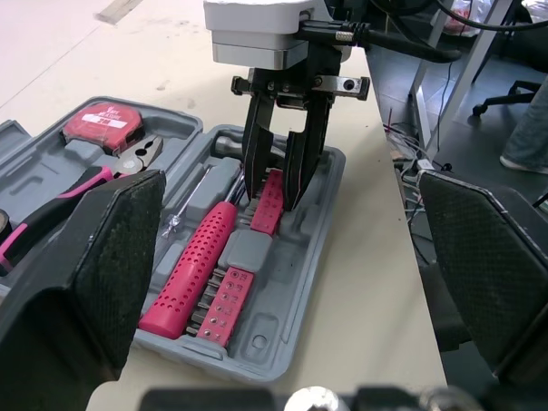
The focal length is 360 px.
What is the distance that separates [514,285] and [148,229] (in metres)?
0.077

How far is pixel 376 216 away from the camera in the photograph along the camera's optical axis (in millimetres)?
272

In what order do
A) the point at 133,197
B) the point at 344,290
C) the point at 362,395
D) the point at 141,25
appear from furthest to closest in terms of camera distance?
the point at 141,25 → the point at 344,290 → the point at 133,197 → the point at 362,395

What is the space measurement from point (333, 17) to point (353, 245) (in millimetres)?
152

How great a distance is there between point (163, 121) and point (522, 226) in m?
0.313

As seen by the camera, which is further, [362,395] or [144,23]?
[144,23]

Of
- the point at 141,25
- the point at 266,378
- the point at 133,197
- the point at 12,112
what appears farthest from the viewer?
the point at 141,25

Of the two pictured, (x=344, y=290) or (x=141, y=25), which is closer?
(x=344, y=290)

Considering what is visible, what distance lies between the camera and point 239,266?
0.699 feet

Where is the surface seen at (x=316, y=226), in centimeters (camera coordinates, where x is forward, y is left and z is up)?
(24.3, -2.9, -1.4)

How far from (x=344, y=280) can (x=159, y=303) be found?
4.53 inches

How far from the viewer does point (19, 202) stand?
0.254 meters

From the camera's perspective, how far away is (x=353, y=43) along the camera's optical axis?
17.1 cm

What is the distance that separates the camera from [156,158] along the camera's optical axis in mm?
296

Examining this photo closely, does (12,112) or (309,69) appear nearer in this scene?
(309,69)

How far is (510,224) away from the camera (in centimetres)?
6.4

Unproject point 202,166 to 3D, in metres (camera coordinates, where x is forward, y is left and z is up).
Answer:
(0.285, 0.057, 0.031)

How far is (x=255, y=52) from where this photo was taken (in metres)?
0.169

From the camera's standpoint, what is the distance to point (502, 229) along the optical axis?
0.065 metres

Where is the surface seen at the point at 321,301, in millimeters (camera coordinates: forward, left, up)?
(218, -29, -60)

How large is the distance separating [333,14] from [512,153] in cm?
132.6

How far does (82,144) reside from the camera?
0.944ft

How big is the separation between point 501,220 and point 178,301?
0.166 metres
